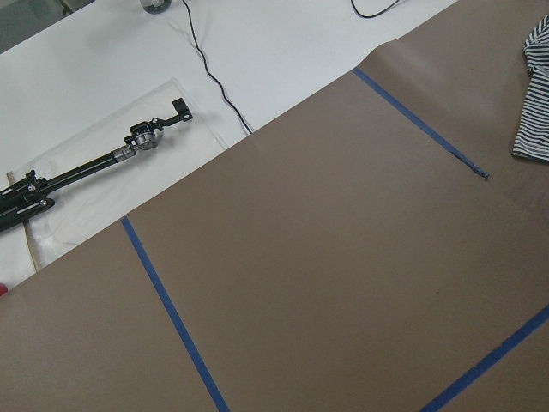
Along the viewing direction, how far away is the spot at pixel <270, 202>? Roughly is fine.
525 mm
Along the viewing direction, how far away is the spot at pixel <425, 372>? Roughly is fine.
405 mm
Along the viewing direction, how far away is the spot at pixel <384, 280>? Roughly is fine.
454 mm
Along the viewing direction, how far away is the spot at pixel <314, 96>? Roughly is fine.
593 mm
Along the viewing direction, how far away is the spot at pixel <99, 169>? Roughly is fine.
709 mm
